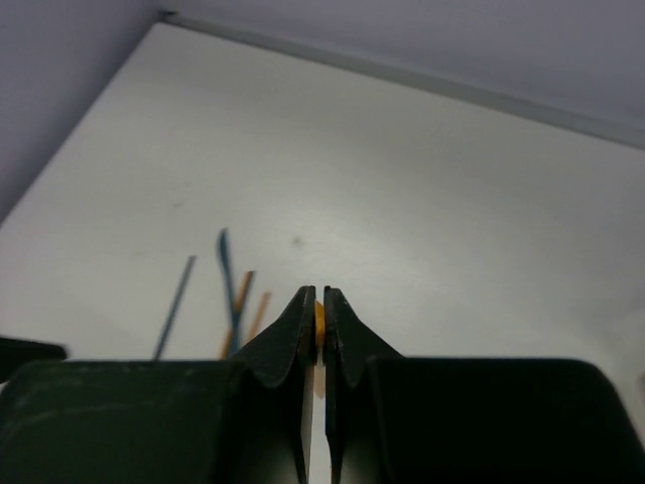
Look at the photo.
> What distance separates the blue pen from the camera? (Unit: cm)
Roughly 50.7 cm.
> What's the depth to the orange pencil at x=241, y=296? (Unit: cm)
Roughly 47.9 cm.
